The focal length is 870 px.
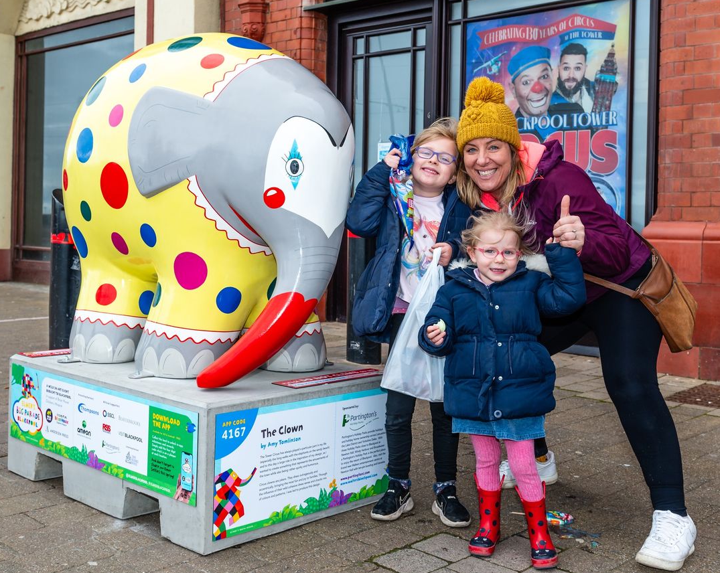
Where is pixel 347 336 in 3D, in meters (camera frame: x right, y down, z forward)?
(-0.10, 0.39, 6.77)

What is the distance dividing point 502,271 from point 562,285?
205 millimetres

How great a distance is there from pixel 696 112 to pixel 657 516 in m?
4.13

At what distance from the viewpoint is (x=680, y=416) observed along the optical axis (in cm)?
515

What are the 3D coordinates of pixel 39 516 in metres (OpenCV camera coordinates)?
(-1.24, 0.89, 3.36)

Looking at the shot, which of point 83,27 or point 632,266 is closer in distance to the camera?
point 632,266

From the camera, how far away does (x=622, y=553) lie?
3.08m

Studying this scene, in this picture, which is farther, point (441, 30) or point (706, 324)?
point (441, 30)

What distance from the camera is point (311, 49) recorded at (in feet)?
28.7

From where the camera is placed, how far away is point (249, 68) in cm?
328

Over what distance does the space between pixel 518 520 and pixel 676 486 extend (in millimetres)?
660

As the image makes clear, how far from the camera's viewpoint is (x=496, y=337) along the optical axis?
9.60 ft

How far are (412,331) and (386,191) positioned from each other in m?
0.55

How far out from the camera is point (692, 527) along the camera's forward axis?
3007 millimetres

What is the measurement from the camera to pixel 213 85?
10.6 ft

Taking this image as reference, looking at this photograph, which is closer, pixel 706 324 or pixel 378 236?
pixel 378 236

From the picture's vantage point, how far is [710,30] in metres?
6.20

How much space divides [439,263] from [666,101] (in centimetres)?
400

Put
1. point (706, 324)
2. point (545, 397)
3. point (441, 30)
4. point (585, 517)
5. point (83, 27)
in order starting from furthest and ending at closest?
point (83, 27), point (441, 30), point (706, 324), point (585, 517), point (545, 397)

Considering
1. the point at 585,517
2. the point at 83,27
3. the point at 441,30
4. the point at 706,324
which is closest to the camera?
the point at 585,517

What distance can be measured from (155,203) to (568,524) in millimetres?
2009

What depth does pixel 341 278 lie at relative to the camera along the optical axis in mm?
8953

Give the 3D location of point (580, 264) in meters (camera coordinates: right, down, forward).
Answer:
(0.74, -0.07, 2.89)
